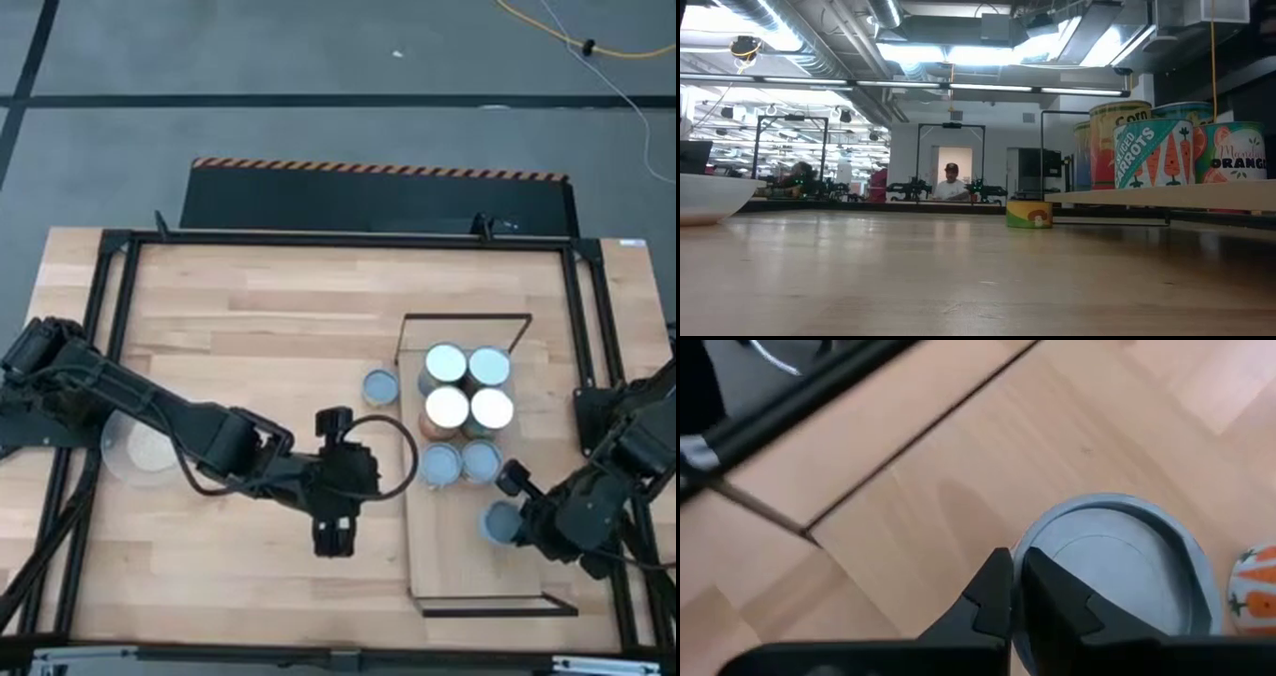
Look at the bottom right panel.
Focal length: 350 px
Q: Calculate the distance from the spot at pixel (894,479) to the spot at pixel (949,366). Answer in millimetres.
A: My estimate is 110 mm.
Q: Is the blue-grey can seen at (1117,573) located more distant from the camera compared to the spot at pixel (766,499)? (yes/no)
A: No
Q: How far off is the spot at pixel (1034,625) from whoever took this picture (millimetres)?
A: I'd estimate 90 mm.
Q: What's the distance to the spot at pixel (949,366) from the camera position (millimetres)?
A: Approximately 242 mm.
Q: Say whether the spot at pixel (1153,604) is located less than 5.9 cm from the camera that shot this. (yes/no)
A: No
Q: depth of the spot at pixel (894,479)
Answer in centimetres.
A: It's about 17.3 cm away.
